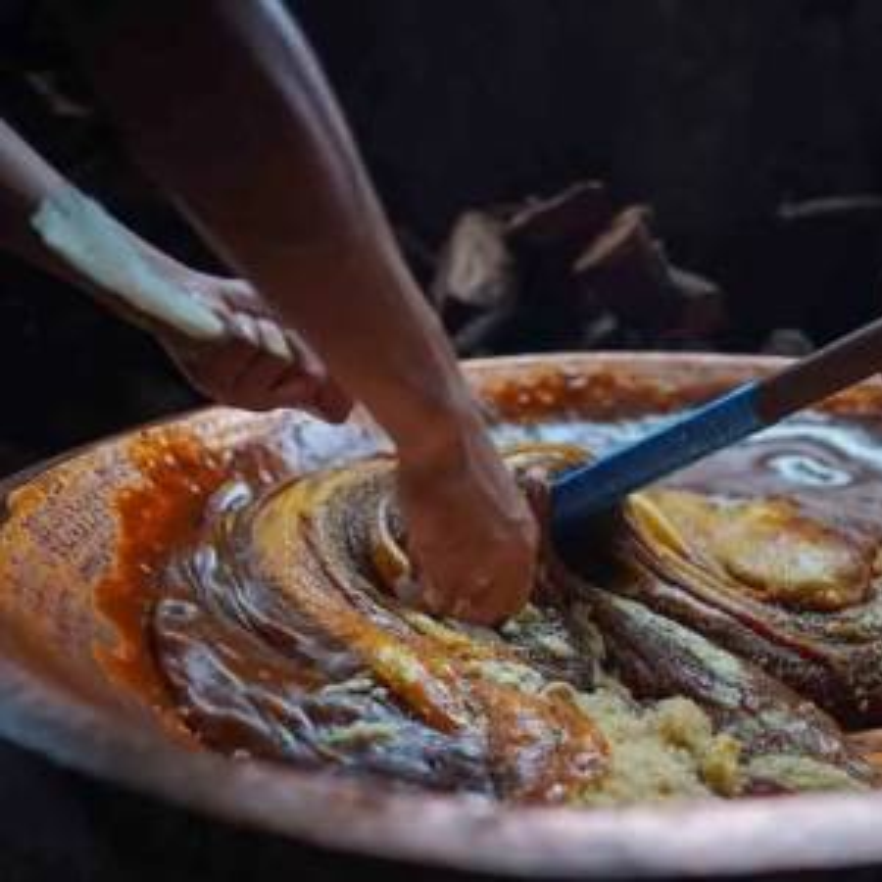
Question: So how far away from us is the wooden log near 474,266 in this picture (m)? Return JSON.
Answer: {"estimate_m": 3.00}

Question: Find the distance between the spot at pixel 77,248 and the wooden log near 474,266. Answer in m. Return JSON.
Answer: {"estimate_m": 1.54}

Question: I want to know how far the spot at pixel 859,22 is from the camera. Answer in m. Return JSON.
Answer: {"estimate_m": 3.05}

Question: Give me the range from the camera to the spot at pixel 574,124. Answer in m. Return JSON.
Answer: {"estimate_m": 3.14}

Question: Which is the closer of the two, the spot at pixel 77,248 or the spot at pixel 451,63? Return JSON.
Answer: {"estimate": "spot at pixel 77,248"}

